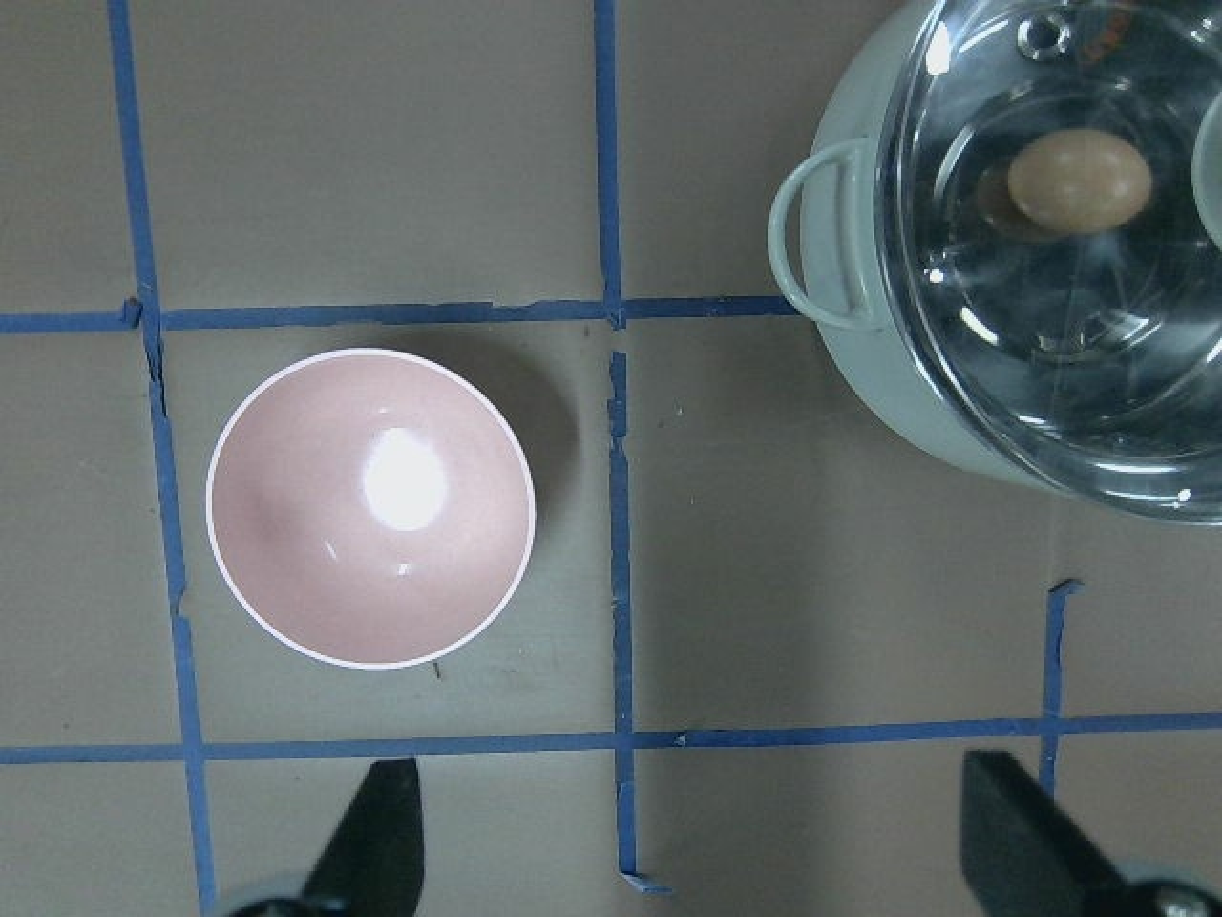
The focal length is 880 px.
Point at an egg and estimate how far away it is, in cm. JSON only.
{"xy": [1079, 182], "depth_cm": 34.9}
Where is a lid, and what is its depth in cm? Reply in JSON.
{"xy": [1051, 256], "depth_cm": 38.9}
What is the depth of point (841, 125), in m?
0.340
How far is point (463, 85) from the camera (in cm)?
44.1
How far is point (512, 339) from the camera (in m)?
0.461
